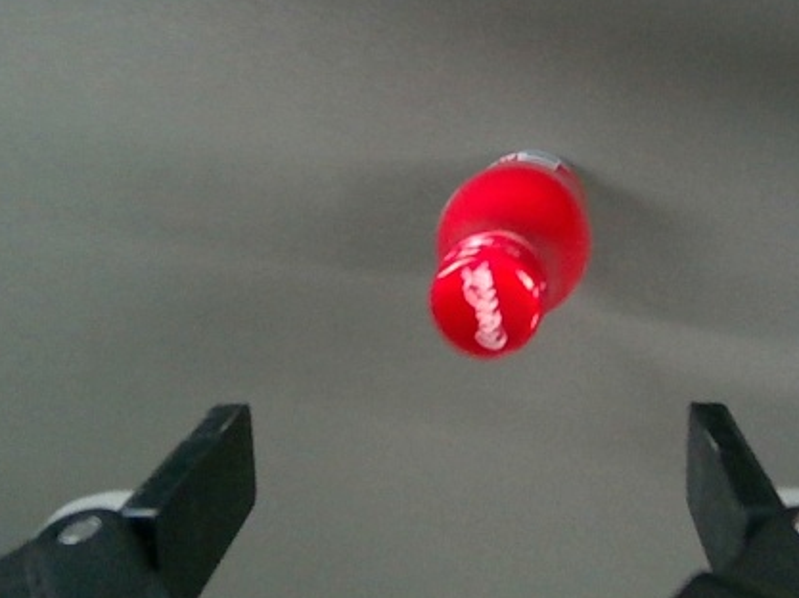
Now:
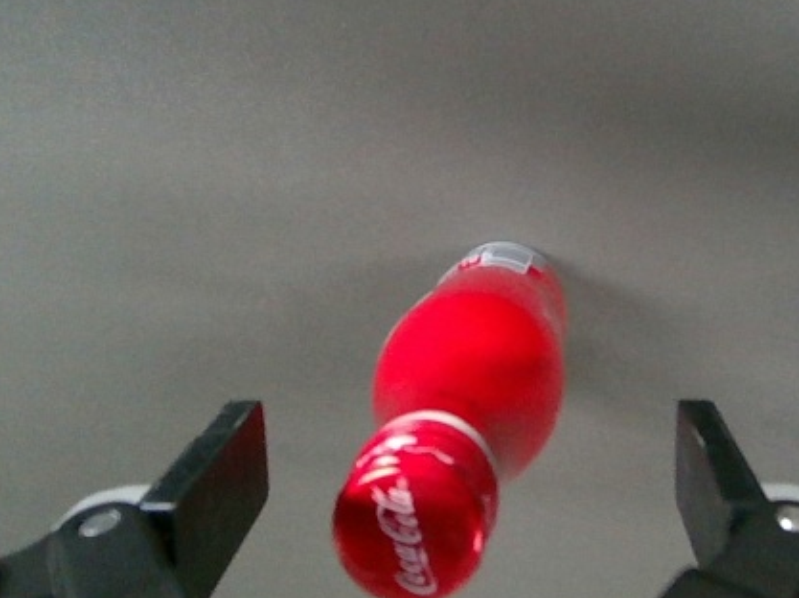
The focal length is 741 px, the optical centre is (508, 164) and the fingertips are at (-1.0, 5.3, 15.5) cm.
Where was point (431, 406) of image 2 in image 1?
[497, 230]
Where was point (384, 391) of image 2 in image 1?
[454, 226]
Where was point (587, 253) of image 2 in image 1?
[608, 164]
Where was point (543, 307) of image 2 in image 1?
[573, 189]
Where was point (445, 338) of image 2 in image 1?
[499, 193]
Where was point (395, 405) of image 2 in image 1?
[467, 230]
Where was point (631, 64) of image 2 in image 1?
out of view
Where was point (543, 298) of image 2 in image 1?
[571, 186]
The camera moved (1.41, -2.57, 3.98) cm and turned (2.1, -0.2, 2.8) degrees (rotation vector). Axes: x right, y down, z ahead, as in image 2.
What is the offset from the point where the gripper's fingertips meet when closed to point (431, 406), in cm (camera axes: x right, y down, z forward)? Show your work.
Match in image 1: (497, 230)
Lens distortion: small
With the camera's turn undone = (497, 230) rotated by (-2.1, 0.2, -2.8) degrees = (503, 258)
Shift in y = 258 - 406 = -148 px
Pixels from centre = 258 - 164 = 94 px
Depth = (focal length × move down - pixels from centre × move ahead) / shift = (741 × (-2.57) - 94 × 3.98) / (-148) = (-1904.37 - 374.12) / (-148) = -2278.49 / (-148) = 15.4 cm
Right of the camera = (x - centre x) × depth / focal length = (431 - 508) × 15.4 / 741 = -1.6 cm
Down from the camera = (y - centre y) × depth / focal length = (406 - 164) × 15.4 / 741 = 5.0 cm
Offset = (right, down, depth) - fingertips = (-1.6, 5.0, 15.4) - (-1.0, 5.3, 15.5) = (-0.6, -0.3, -0.1) cm
Between the fingers? yes
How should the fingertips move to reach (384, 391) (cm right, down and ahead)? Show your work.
Match in image 1: (454, 226)
Lens distortion: small
With the camera's turn undone = (454, 226) rotated by (-2.1, 0.2, -2.8) degrees = (460, 256)
Shift in y = 256 - 391 = -135 px
Pixels from centre = 256 - 164 = 92 px
Depth = (focal length × move down - pixels from centre × move ahead) / shift = (741 × (-2.57) - 92 × 3.98) / (-135) = (-1904.37 - 366.16) / (-135) = -2270.53 / (-135) = 16.8 cm
Right of the camera = (x - centre x) × depth / focal length = (384 - 508) × 16.8 / 741 = -2.8 cm
Down from the camera = (y - centre y) × depth / focal length = (391 - 164) × 16.8 / 741 = 5.1 cm
Offset = (right, down, depth) - fingertips = (-2.8, 5.1, 16.8) - (-1.0, 5.3, 15.5) = (-1.8, -0.2, 1.3) cm
Between the fingers? maybe
